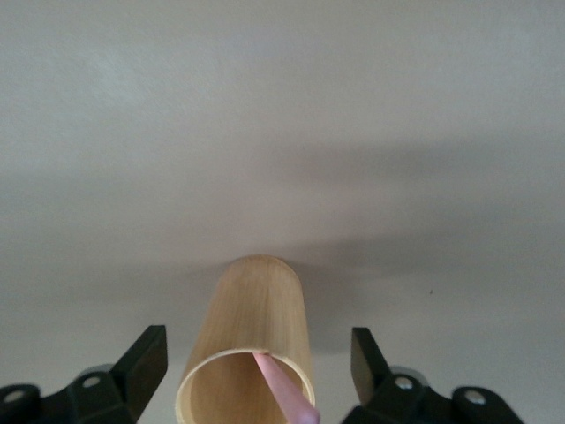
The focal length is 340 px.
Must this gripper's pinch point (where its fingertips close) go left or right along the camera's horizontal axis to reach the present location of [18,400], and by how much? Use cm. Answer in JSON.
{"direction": "left", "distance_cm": 6.4}

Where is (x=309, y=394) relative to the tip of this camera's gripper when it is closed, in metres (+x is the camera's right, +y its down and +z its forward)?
(0.024, 0.040, 0.024)

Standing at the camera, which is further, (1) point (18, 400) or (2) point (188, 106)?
(2) point (188, 106)

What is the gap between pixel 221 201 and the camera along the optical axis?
284 mm

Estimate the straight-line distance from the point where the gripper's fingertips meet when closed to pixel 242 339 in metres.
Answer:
0.026

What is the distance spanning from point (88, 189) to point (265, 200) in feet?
0.479

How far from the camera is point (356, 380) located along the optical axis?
0.138 m

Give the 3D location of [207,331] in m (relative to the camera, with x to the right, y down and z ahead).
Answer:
(-0.047, 0.072, 0.207)

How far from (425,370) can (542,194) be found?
19.5cm

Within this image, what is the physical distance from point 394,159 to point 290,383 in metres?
0.190

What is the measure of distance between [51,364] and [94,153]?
215 mm

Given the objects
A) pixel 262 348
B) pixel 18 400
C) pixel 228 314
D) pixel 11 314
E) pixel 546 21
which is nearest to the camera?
pixel 18 400

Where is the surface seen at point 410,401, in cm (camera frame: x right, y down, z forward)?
(3.6, 5.4, 9.7)

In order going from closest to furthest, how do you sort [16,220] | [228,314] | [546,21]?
1. [228,314]
2. [546,21]
3. [16,220]

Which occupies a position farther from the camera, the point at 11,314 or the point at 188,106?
the point at 11,314

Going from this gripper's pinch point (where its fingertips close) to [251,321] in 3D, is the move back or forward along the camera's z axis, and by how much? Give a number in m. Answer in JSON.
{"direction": "forward", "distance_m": 0.038}

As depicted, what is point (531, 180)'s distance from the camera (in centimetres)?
28.3

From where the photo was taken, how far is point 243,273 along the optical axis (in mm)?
265

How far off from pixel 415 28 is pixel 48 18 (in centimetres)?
26.6

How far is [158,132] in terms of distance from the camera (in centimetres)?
26.8

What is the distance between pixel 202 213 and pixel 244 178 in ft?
0.151

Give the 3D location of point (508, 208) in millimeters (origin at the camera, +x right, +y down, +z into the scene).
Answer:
(191, -5, 289)

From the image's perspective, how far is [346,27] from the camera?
0.249 metres

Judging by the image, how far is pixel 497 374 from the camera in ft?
1.109

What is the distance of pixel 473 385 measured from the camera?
0.342 m

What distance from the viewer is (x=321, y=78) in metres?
0.258
